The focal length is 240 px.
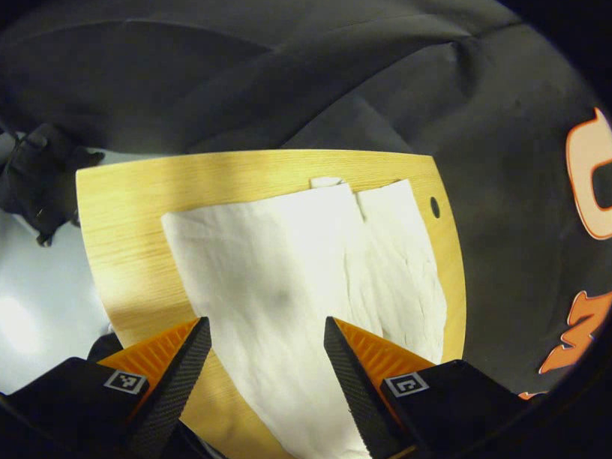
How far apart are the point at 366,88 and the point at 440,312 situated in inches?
24.52

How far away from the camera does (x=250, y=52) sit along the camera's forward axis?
14.11 inches

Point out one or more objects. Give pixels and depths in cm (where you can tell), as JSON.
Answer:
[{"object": "pale floor", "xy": [14, 307]}, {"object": "wooden table", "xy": [126, 210], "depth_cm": 15.4}]

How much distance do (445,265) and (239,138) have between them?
0.754 metres

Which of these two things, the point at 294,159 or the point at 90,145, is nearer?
the point at 294,159

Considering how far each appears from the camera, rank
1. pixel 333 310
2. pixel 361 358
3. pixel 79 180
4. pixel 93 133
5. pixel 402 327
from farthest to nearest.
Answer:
pixel 93 133 → pixel 402 327 → pixel 333 310 → pixel 79 180 → pixel 361 358

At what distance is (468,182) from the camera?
56.3cm

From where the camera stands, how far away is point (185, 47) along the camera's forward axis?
295 millimetres

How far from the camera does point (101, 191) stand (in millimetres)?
141

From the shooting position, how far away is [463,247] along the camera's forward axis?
0.629 m

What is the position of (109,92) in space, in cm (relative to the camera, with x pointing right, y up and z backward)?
(-46.6, 38.9, -34.5)

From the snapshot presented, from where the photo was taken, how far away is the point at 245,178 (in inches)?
9.04

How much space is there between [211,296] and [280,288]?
6.8 centimetres

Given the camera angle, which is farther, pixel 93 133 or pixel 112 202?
pixel 93 133

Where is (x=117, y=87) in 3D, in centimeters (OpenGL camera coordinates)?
(-43.4, 39.2, -33.9)

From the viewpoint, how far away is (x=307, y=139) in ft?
2.263

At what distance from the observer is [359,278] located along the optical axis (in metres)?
0.295

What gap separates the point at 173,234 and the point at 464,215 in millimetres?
728
